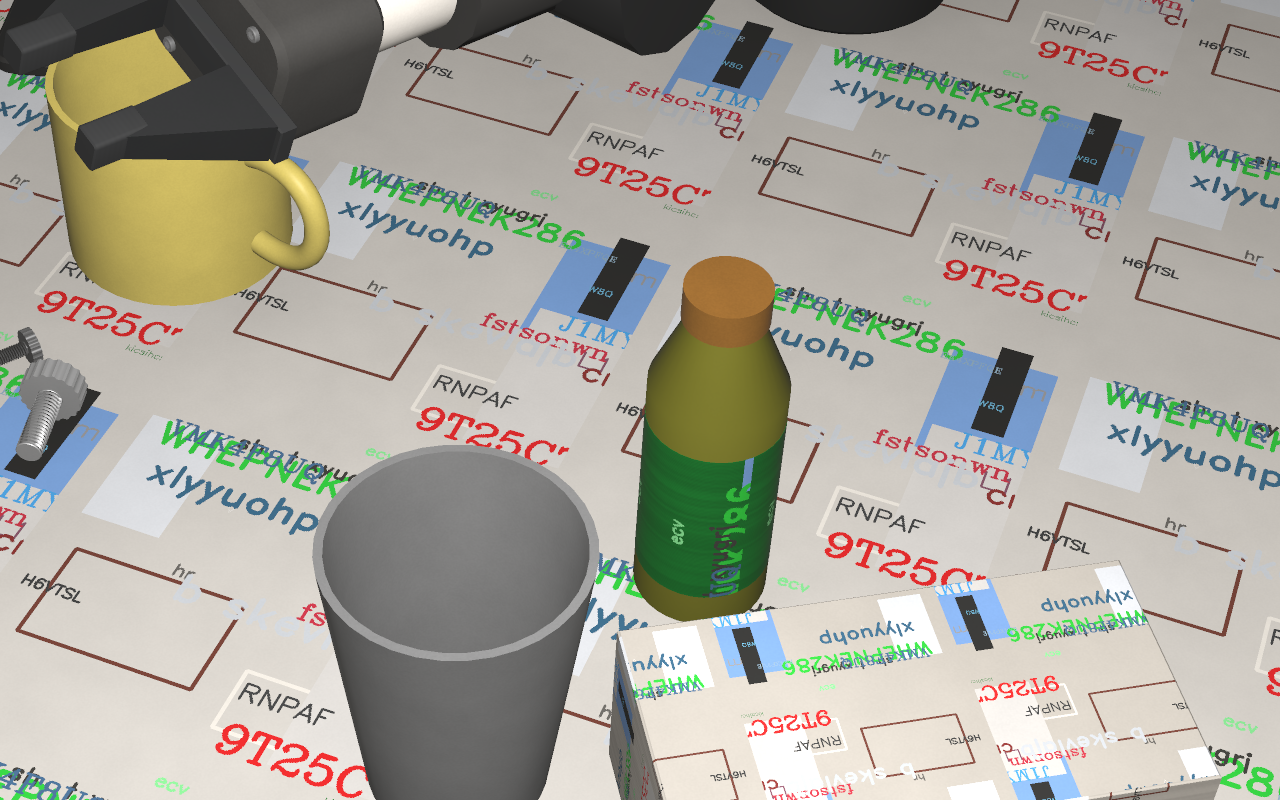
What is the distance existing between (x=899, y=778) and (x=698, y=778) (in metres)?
0.062

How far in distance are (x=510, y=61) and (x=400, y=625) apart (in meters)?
0.367

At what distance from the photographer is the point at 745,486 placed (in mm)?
818

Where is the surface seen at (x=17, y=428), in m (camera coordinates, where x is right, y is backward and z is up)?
(-0.237, -0.917, -0.011)

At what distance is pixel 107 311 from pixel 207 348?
0.152ft

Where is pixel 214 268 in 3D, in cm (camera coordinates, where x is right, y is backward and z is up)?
(-16.9, -96.1, 5.2)

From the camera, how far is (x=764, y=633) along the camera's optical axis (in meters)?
0.779

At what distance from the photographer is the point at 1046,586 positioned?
31.44 inches

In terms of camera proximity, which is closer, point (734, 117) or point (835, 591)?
point (835, 591)

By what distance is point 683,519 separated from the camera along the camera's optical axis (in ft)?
2.721

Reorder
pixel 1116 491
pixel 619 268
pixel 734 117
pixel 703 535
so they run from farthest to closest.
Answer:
pixel 734 117 → pixel 619 268 → pixel 1116 491 → pixel 703 535

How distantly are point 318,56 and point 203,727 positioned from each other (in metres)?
0.246

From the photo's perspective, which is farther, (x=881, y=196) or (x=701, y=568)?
(x=881, y=196)

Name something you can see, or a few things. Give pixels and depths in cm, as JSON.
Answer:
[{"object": "cup", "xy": [456, 590], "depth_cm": 80.5}, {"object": "bolt", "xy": [48, 402], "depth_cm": 90.6}]

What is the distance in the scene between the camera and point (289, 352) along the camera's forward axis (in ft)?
3.128

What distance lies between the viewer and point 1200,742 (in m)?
0.756

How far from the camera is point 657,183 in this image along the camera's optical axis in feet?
3.402

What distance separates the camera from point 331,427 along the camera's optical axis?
3.038ft
